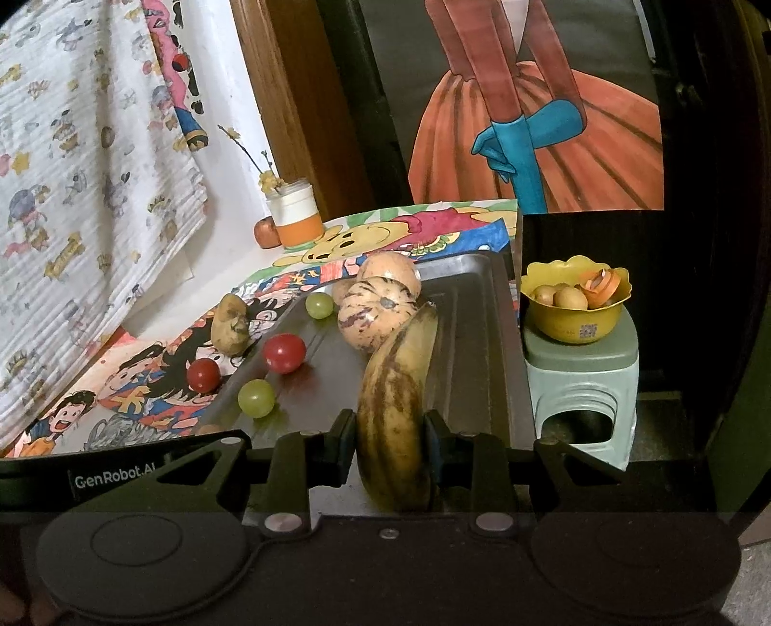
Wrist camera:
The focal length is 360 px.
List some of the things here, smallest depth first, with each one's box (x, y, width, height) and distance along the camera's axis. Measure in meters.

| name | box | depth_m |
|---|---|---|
| dark metal baking tray | [201, 251, 334, 264] | 0.197 |
| green grape | [238, 379, 38, 39] | 0.217 |
| striped round melon | [338, 276, 79, 76] | 0.225 |
| red cherry tomato | [263, 333, 43, 41] | 0.250 |
| red cherry tomato | [186, 358, 35, 37] | 0.257 |
| small brown potato | [211, 294, 38, 63] | 0.277 |
| small brown potato | [331, 278, 26, 29] | 0.319 |
| green grape | [306, 292, 28, 28] | 0.322 |
| orange and white jar | [266, 179, 58, 69] | 0.547 |
| small brown potato | [554, 286, 34, 24] | 0.556 |
| green plastic stool | [523, 308, 116, 162] | 0.561 |
| yellow bowl | [521, 256, 111, 88] | 0.561 |
| small brown potato | [533, 285, 25, 21] | 0.601 |

